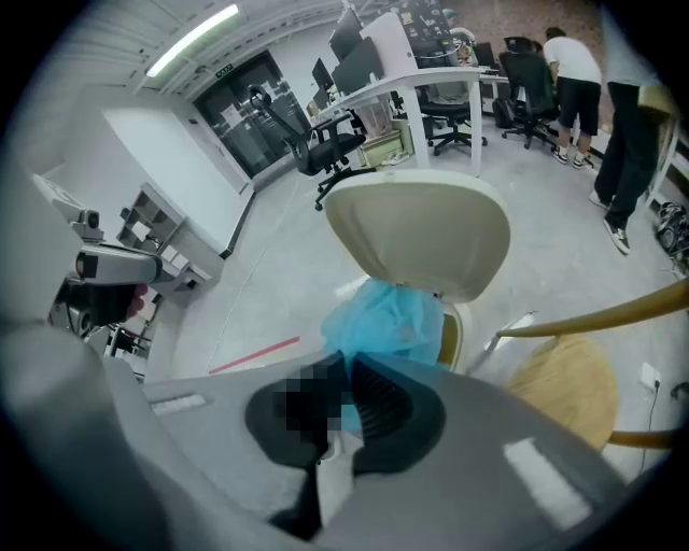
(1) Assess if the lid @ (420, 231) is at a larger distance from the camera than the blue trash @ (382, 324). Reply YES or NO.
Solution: YES
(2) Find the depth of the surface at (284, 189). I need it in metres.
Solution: 2.37
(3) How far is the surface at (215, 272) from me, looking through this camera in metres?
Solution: 1.55
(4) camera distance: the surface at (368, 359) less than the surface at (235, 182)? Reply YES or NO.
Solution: YES
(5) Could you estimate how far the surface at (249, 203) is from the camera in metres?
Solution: 2.70
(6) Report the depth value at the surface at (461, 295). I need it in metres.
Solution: 0.22
